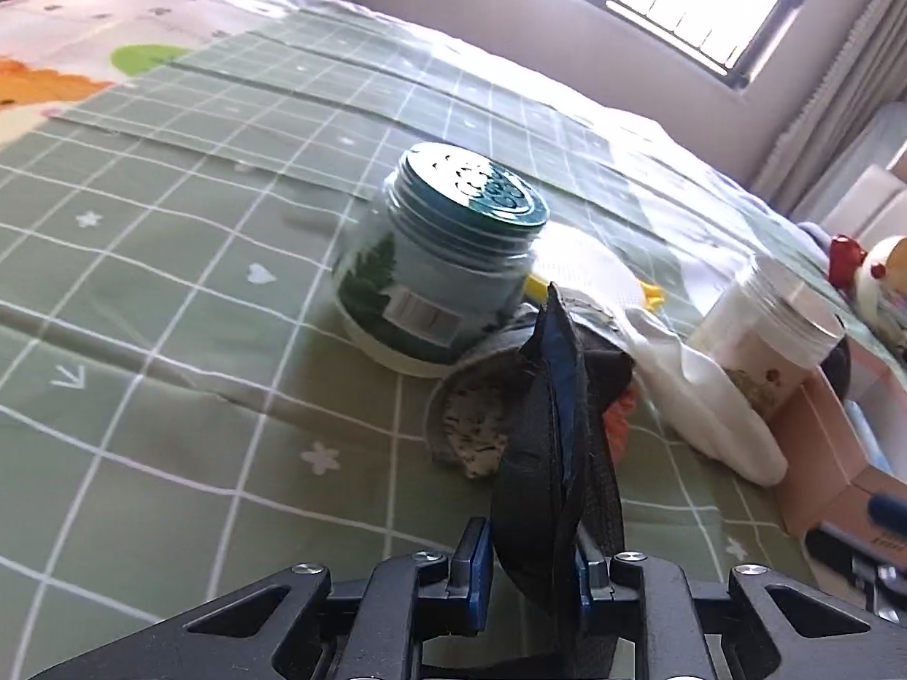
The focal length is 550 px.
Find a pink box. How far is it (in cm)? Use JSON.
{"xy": [828, 484], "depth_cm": 27.3}
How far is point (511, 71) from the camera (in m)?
0.931
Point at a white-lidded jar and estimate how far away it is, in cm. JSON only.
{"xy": [771, 328], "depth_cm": 27.6}
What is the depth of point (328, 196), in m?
0.296
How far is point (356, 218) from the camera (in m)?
0.292
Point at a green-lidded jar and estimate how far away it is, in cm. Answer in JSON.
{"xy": [431, 273], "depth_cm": 19.8}
